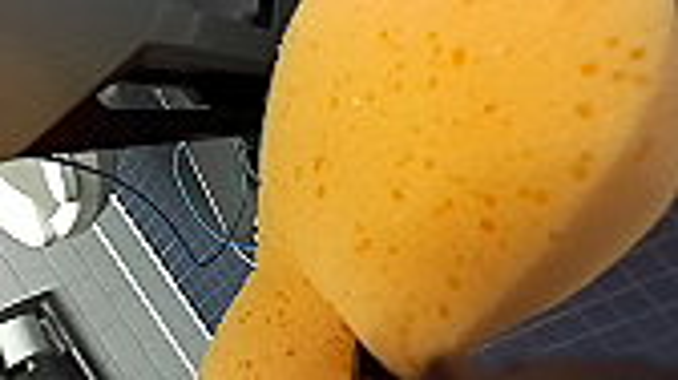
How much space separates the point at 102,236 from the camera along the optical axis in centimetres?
102.2

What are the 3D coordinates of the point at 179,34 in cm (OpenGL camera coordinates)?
(-8.1, 8.5, -18.9)

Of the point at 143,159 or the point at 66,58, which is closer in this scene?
the point at 66,58

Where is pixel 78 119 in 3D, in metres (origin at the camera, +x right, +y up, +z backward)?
(-0.113, 0.033, -0.158)

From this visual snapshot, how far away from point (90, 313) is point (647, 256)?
4.004ft

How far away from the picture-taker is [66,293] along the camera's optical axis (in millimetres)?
927

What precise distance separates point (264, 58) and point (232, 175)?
0.945ft

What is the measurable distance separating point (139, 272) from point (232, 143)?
71.5 cm

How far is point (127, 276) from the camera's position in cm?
100.9

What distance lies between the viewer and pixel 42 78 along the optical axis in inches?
5.61

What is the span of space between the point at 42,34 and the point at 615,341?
33.09 inches

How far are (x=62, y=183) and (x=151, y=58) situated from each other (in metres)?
0.52

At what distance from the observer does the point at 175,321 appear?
3.307 feet

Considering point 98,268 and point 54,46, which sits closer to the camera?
point 54,46

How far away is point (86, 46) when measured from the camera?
0.498 feet

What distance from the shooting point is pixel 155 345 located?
0.97 m

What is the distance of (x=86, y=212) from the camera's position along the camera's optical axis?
2.004ft

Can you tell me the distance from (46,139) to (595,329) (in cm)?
79.3

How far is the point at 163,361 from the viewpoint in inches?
37.70

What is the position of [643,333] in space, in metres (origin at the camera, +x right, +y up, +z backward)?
(0.528, -0.236, -0.587)
